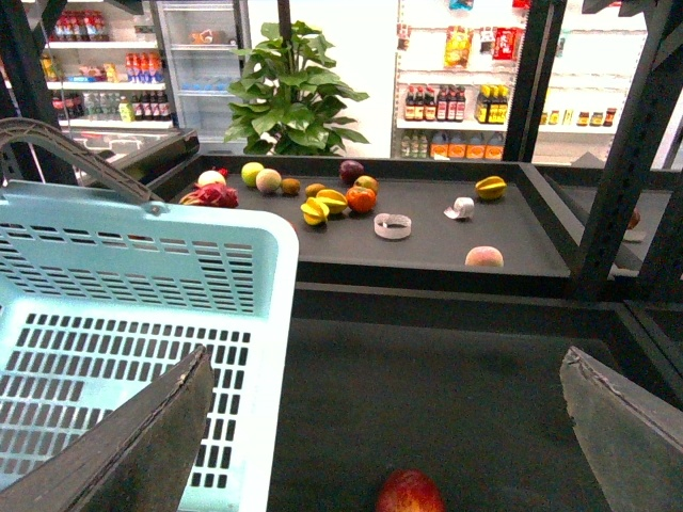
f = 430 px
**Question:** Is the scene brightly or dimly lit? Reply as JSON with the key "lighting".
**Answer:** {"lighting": "bright"}

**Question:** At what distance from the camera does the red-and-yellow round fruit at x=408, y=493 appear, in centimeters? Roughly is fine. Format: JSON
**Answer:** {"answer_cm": 47}

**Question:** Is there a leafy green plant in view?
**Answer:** Yes, there is a leafy green plant in the background.

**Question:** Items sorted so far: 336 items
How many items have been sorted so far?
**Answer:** So far, 336 items have been sorted.

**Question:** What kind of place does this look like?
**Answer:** It looks like a shop, with stocked shelves at the back and dark display surfaces in front.

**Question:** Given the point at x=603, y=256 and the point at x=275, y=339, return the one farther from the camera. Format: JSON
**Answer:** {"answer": "point at x=603, y=256"}

